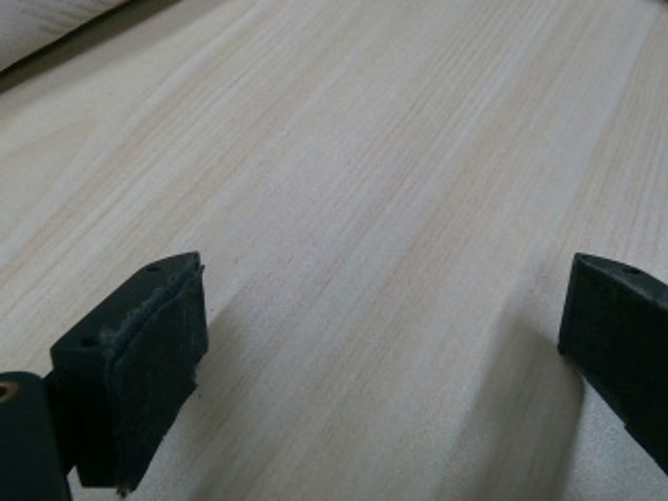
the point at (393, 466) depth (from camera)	92 mm
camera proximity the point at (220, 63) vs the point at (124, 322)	the point at (124, 322)
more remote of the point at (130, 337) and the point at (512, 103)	the point at (512, 103)
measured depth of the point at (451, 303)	108 mm
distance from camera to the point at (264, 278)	112 mm
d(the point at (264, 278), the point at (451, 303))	46 mm
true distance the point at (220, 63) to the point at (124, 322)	109 mm
